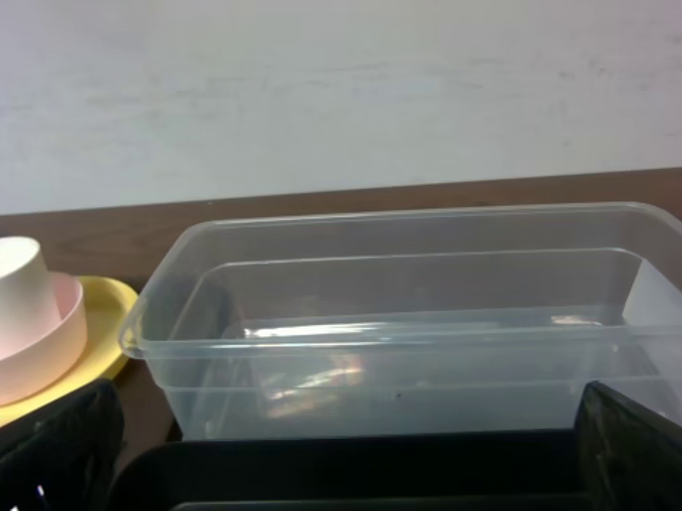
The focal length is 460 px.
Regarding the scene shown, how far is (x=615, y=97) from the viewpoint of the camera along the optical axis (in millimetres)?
587

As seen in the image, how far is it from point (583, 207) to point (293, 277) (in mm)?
209

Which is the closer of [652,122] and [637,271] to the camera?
[637,271]

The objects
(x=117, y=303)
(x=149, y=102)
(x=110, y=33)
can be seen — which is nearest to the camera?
(x=117, y=303)

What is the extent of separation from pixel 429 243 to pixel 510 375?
12.6 cm

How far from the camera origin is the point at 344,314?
37.1 cm

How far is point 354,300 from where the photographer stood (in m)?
0.363

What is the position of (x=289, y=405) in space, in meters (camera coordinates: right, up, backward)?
(-0.027, -0.079, -0.244)

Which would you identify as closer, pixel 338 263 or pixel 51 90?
pixel 338 263

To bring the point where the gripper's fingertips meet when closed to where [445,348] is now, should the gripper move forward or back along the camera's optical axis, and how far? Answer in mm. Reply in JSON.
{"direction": "forward", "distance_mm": 114}

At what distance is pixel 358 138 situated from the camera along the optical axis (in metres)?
0.604

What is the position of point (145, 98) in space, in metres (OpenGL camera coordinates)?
(-0.242, 0.194, -0.568)

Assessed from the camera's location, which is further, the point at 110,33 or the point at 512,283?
the point at 110,33

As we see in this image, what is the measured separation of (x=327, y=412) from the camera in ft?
0.800

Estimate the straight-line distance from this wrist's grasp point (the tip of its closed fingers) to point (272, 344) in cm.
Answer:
12.2

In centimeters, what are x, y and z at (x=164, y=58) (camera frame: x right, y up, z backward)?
(-21.1, 23.5, -54.6)

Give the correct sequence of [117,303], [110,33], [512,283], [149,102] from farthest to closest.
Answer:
[149,102] > [110,33] > [117,303] > [512,283]

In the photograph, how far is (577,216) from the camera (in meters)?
0.312

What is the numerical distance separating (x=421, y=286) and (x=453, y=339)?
0.146 m

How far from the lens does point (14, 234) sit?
579 millimetres

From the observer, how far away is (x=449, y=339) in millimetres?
209

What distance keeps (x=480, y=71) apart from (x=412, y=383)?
46.6cm

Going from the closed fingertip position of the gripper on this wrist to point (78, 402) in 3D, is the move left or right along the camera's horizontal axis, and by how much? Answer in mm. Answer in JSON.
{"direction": "left", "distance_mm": 48}

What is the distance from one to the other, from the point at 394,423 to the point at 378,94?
441 mm

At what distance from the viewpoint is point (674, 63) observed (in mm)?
568

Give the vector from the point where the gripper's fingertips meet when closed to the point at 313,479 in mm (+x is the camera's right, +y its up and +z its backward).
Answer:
(-15, -82, -145)

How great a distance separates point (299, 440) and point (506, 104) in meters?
0.514
